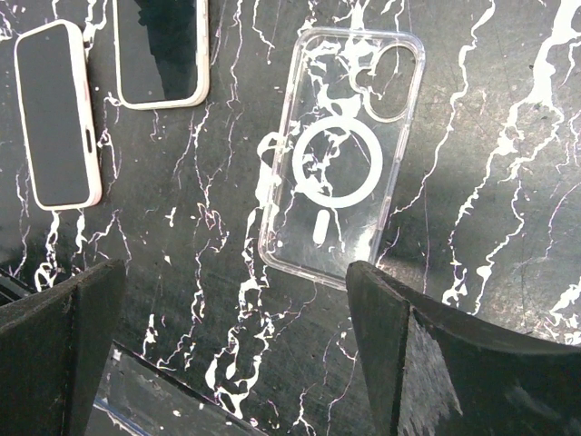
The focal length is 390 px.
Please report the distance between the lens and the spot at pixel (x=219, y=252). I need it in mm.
288 millimeters

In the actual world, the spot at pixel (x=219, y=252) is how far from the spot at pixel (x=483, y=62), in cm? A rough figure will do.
20 centimeters

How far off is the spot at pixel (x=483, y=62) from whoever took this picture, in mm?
217 millimeters

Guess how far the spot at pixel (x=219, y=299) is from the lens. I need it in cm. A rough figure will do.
29 centimeters

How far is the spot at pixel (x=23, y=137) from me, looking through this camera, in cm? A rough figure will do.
35 centimeters

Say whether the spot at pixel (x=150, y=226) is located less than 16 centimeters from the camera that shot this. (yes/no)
no

